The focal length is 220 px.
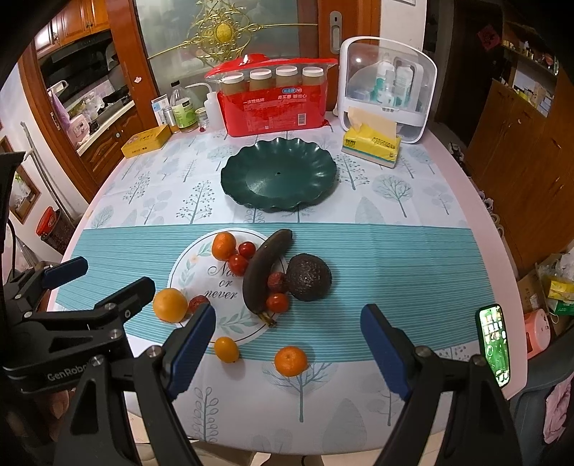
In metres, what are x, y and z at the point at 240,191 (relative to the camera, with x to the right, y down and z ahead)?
(-0.093, -0.108, 0.415)

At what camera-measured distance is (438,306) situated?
0.278 meters

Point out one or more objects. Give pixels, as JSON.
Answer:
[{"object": "phone", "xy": [495, 344]}]

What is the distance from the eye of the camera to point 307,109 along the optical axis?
50.2 cm

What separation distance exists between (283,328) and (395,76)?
2.119 ft

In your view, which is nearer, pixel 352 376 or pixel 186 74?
pixel 352 376

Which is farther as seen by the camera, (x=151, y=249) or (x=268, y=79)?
(x=268, y=79)

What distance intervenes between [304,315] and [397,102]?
55.0 centimetres

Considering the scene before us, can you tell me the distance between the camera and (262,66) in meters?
0.400

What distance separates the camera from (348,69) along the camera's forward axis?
1.265 feet

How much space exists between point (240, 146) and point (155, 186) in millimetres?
248

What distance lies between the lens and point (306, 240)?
0.359m

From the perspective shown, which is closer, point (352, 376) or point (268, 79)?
point (352, 376)

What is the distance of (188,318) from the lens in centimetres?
29.3

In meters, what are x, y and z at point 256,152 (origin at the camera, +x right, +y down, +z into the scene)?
(-0.075, -0.224, 0.487)

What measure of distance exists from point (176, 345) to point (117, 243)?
0.455m

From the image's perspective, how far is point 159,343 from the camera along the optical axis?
0.889 feet

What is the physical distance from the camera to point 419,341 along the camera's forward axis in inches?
9.99
